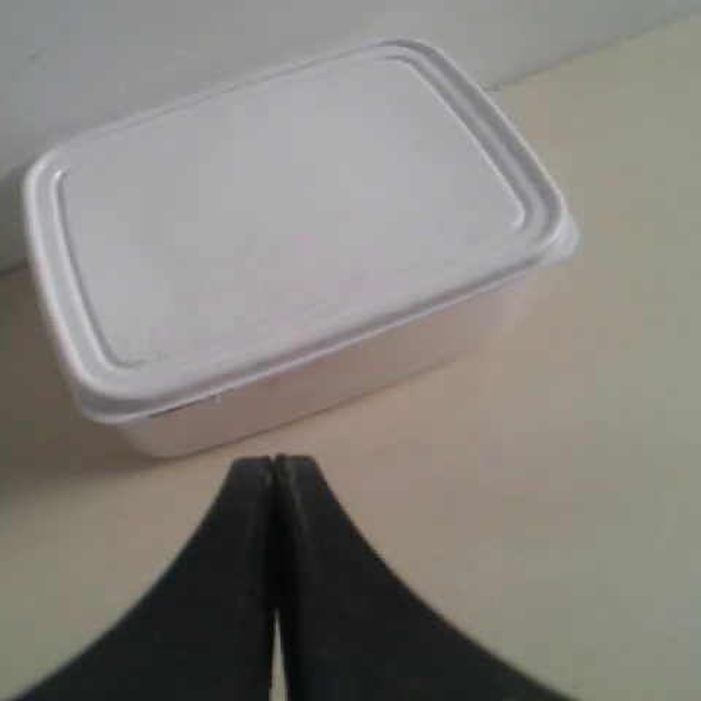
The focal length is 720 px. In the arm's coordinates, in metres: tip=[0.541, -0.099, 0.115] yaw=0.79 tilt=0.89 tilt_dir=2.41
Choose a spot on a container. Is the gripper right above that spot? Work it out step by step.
Container: pixel (298, 219)
Going straight down, the gripper lands at: (296, 626)
Offset right in the picture ≈ 0.005 m
Offset up in the picture ≈ 0.126 m
Picture right, in the arm's axes = (cos(yaw), sin(yaw)) = (cos(0.79), sin(0.79)) = (0.704, 0.710)
Picture up, in the arm's axes = (-sin(yaw), cos(yaw)) = (-0.710, 0.704)
Move = offset right · picture right + offset up · picture up = 0.005 · (0.704, 0.710) + 0.126 · (-0.710, 0.704) = (-0.086, 0.092) m
Target = tip + move = (0.541, -0.099) + (-0.086, 0.092) = (0.455, -0.007) m
Length of the move = √((-0.086)² + 0.092²) = 0.126 m
Lined up (within 0.02 m)? 0.126 ≥ 0.02, so no
